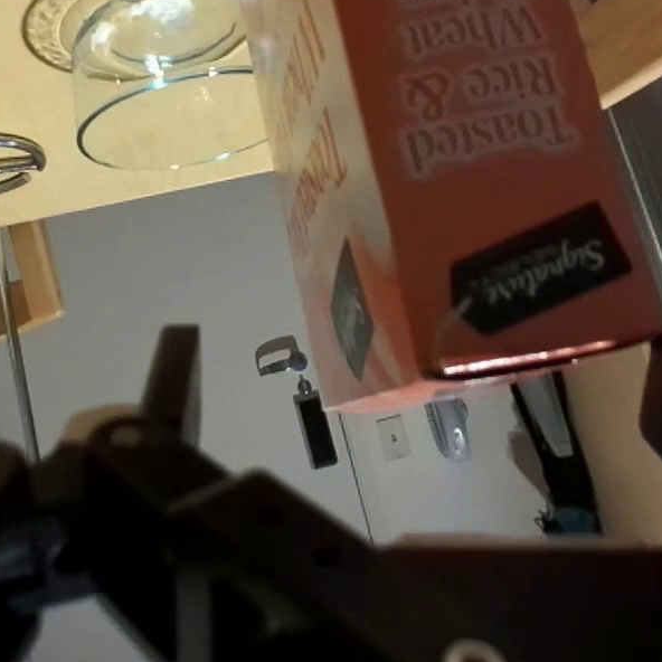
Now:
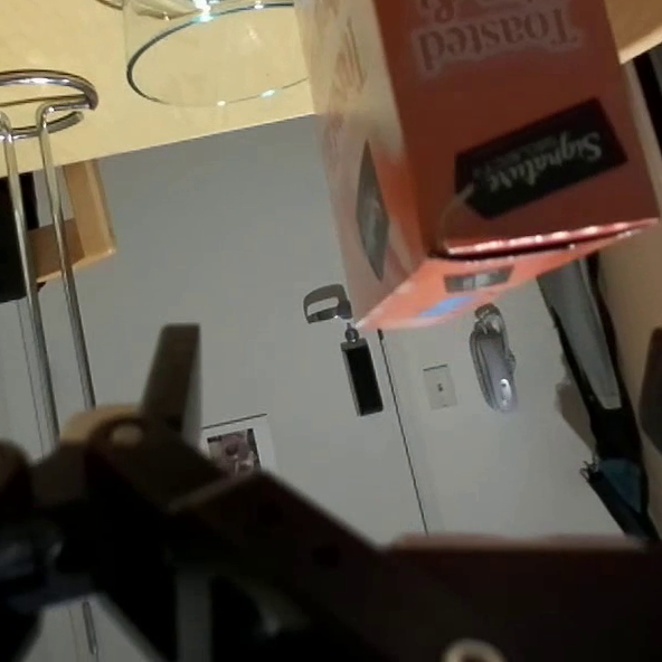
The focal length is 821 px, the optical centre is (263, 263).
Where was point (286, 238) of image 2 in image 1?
[237, 290]
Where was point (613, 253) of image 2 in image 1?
hidden
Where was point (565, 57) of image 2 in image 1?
[561, 158]
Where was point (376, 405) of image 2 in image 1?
[330, 458]
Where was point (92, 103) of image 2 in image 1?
[39, 164]
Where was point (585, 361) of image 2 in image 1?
[535, 409]
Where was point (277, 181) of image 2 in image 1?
[227, 233]
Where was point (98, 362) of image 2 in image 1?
[45, 421]
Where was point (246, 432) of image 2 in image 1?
hidden
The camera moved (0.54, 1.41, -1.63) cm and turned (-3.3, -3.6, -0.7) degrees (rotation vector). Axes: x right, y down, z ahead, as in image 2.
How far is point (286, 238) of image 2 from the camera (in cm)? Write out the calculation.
Same point in image 1: (237, 290)
Lens distortion: small
With the camera's turn undone = (237, 290) rotated by (3.3, 3.6, 0.7) degrees = (289, 243)
Disparity in y = 243 - 238 = 5 px, too small to triangulate
Estimated depth ≈ 230.3 cm
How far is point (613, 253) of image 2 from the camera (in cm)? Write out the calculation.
Same point in image 1: hidden, so can't triangulate
Estimated depth ≈ 186.4 cm
